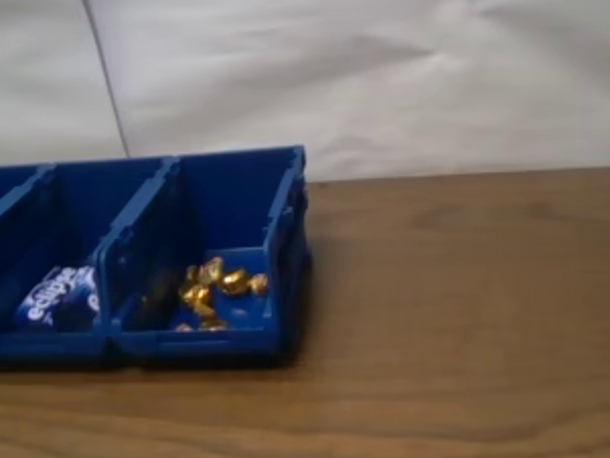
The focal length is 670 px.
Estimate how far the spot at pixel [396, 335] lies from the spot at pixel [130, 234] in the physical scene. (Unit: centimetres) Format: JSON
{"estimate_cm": 16.9}
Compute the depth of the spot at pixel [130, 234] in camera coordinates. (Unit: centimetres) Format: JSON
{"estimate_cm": 39.1}
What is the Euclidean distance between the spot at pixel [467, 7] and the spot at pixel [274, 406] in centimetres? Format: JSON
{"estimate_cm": 34.9}
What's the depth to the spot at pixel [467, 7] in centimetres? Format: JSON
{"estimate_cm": 52.6}
